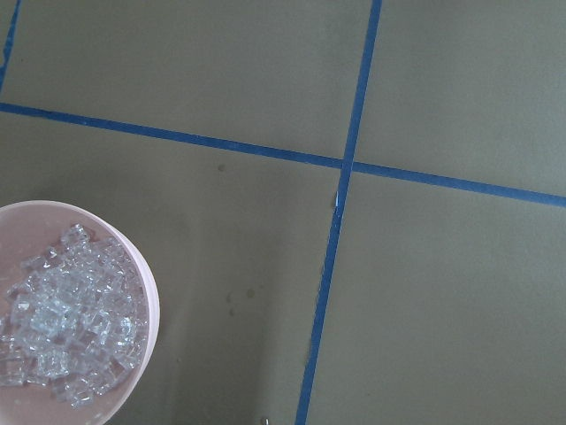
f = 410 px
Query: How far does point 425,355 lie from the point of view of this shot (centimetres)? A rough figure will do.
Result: 40
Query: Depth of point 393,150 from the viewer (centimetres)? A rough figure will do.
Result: 42
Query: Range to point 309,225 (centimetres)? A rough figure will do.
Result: 42
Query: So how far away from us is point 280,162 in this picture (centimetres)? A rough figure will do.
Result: 43
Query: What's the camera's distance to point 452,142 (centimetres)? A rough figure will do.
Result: 42
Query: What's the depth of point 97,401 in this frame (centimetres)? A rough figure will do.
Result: 37
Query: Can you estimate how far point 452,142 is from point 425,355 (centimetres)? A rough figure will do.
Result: 22
